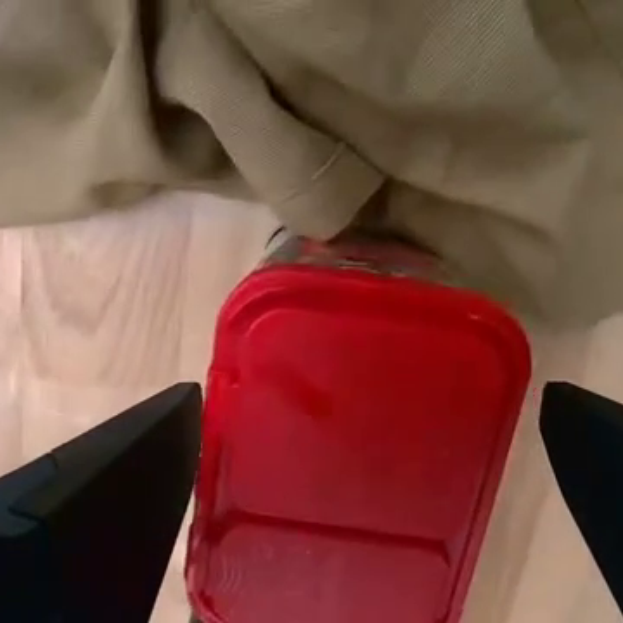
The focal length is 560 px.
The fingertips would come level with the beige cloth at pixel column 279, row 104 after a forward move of 0.017m.
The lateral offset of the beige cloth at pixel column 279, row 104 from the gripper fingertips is 0.017m left.
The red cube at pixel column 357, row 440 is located 0.030m from the end effector's fingertips.
